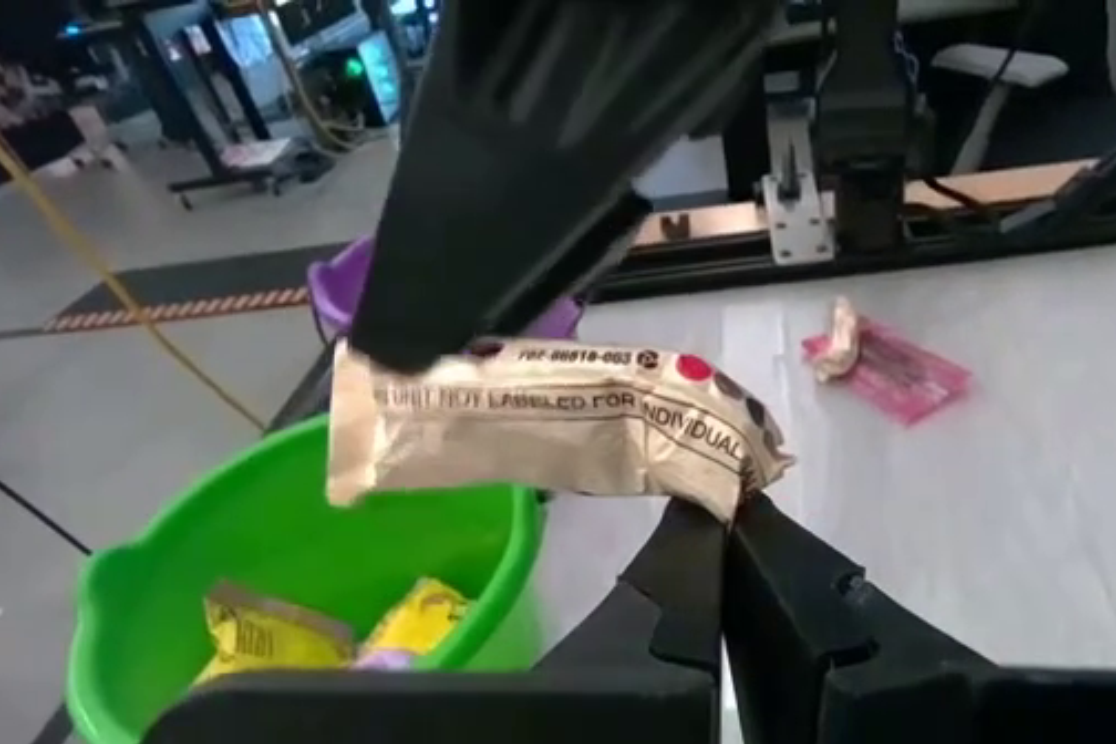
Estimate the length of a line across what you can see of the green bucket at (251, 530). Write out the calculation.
Physical size ~ 16.4 cm
Edge pixels: (76, 634), (538, 511)
Size in the image = sqrt((538 - 76)**2 + (634 - 511)**2) = 478 px
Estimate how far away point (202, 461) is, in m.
2.099
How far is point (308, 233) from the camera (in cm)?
323.8
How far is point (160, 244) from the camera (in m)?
3.487
